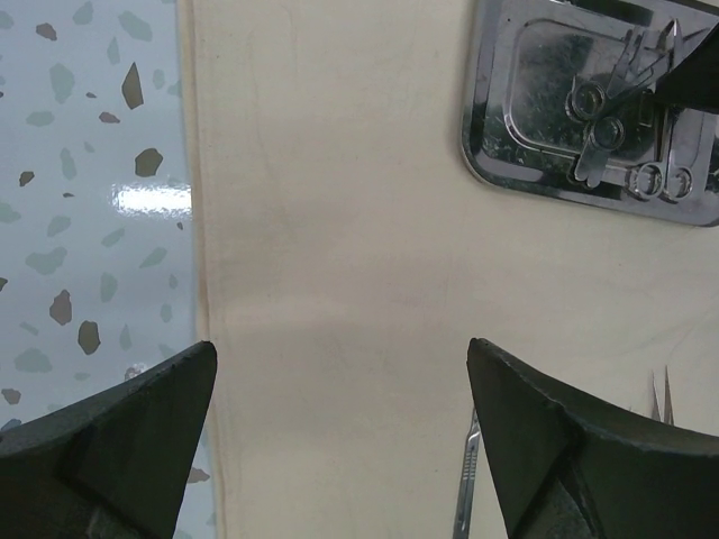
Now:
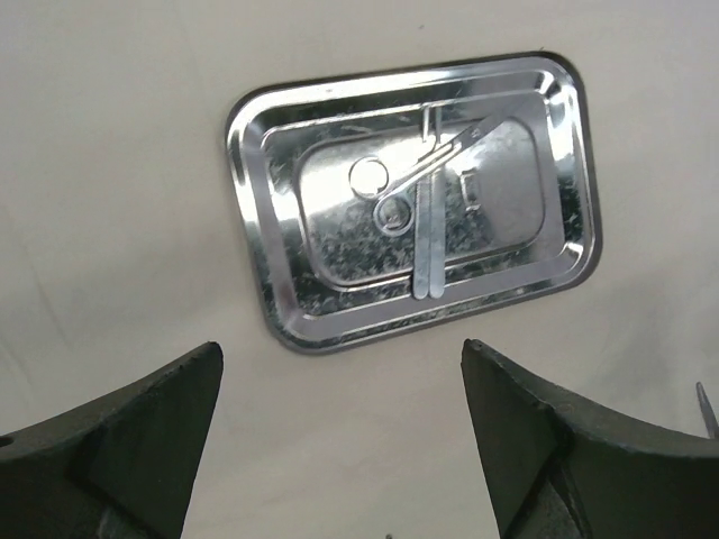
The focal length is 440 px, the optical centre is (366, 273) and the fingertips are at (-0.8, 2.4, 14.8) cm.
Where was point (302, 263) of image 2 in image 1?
[498, 108]
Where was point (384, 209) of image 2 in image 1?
[576, 92]
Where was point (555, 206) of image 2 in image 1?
[706, 156]
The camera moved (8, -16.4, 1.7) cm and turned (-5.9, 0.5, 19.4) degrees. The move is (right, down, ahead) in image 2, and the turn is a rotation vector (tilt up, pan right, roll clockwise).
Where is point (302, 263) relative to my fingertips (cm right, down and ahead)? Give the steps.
Same point in image 1: (498, 108)
Lens distortion: small
Corrected for the turn = (498, 108) rotated by (5.9, -0.5, -19.4) degrees = (427, 19)
Disparity in y = 19 - 263 = -244 px
Pixels from centre = 19 - 273 = -254 px
Depth = (focal length * move down - pixels from centre * move ahead) / disparity = (440 * (-16.4) - (-254) * 1.7) / (-244) = (-7216 - (-431.8)) / (-244) = -6784.2 / (-244) = 27.8 cm
Right of the camera = (x - centre x) * depth / focal length = (302 - 366) * 27.8 / 440 = -4.0 cm
Down from the camera = (y - centre y) * depth / focal length = (263 - 273) * 27.8 / 440 = -0.6 cm
Offset = (right, down, depth) - fingertips = (-4.0, -0.6, 27.8) - (-0.8, 2.4, 14.8) = (-3.2, -3.0, 13.0) cm
If I closed now, would that point be between the fingertips? no
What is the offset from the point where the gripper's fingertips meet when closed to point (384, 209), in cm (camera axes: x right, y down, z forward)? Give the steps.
Same point in image 1: (576, 92)
Lens distortion: small
Corrected for the turn = (576, 92) rotated by (5.9, -0.5, -19.4) degrees = (500, -26)
Disparity in y = -26 - 209 = -235 px
Pixels from centre = -26 - 273 = -299 px
Depth = (focal length * move down - pixels from centre * move ahead) / disparity = (440 * (-16.4) - (-299) * 1.7) / (-235) = (-7216 - (-508.3)) / (-235) = -6707.7 / (-235) = 28.5 cm
Right of the camera = (x - centre x) * depth / focal length = (384 - 366) * 28.5 / 440 = 1.2 cm
Down from the camera = (y - centre y) * depth / focal length = (209 - 273) * 28.5 / 440 = -4.1 cm
Offset = (right, down, depth) - fingertips = (1.2, -4.1, 28.5) - (-0.8, 2.4, 14.8) = (2.0, -6.5, 13.7) cm
If I closed now, would that point be between the fingertips? no
